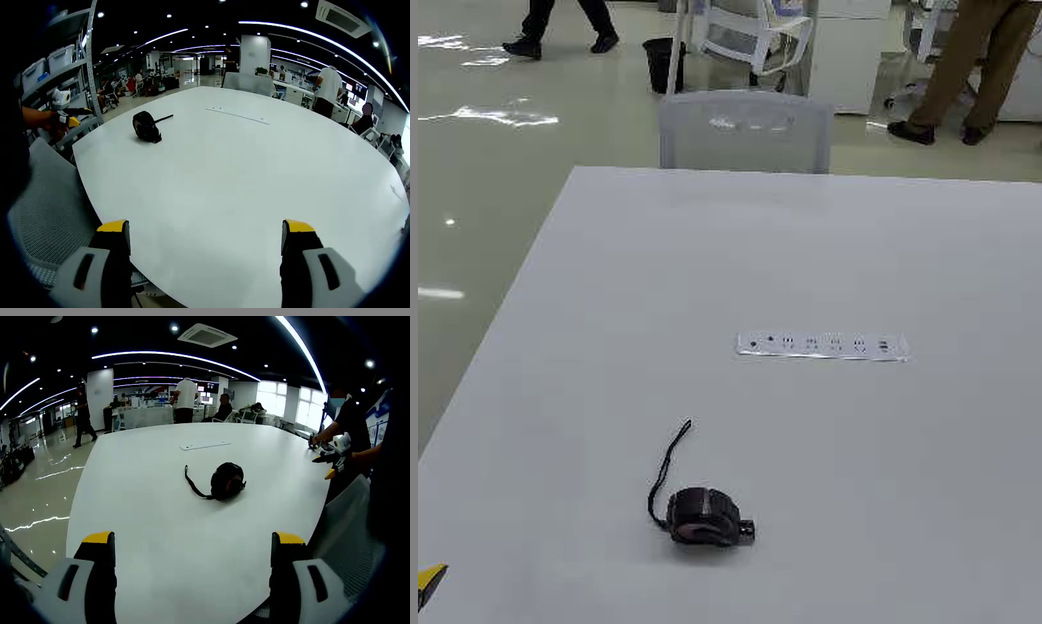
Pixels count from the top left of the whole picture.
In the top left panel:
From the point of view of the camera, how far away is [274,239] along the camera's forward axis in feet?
0.550

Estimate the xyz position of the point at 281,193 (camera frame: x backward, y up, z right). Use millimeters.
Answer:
(-239, -72, 153)

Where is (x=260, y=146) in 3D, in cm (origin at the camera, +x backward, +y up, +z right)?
(-37.1, 3.6, 15.8)

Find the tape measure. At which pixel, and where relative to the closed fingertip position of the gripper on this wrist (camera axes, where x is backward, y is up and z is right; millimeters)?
[146, 125], offset (-236, 156, -181)

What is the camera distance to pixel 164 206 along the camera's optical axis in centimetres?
22.3

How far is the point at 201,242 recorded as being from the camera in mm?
174

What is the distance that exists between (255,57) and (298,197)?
612.4cm

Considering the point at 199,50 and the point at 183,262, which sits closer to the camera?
the point at 183,262

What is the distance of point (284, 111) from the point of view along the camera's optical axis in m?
0.666

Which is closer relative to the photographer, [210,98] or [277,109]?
[277,109]

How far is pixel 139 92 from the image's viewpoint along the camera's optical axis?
13.313 feet

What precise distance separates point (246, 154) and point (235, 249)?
23.7 cm

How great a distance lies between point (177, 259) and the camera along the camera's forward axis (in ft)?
0.493

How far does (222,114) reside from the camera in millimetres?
563

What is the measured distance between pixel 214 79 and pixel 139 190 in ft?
19.035

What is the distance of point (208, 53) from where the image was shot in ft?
16.534

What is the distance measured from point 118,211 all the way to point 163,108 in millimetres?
591
